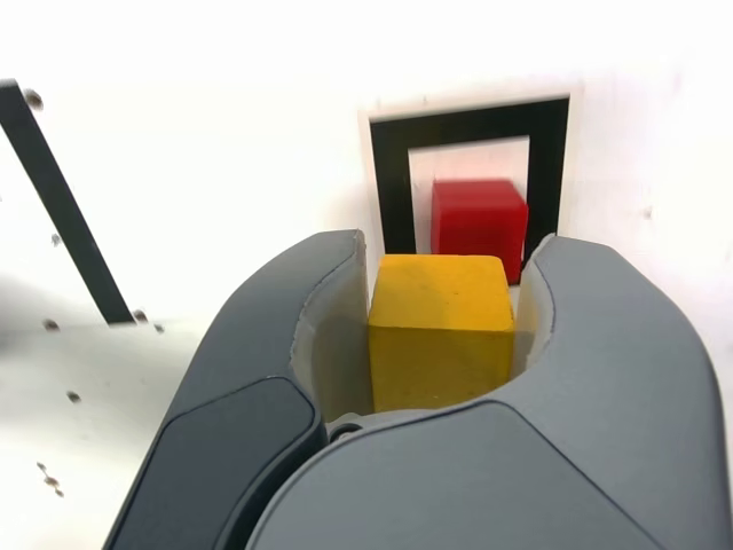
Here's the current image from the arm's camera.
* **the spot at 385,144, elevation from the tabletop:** 0 mm
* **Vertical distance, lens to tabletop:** 232 mm
